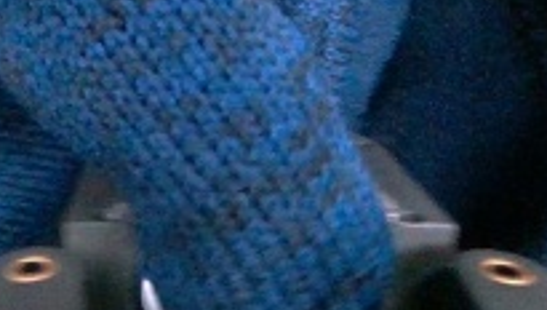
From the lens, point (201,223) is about 70 millimeters away.
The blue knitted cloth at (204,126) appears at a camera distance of 67 millimeters.
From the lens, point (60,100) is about 66 millimeters away.
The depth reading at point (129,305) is 75 millimeters.
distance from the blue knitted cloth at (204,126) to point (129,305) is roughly 27 millimeters
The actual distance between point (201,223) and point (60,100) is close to 23 millimeters.
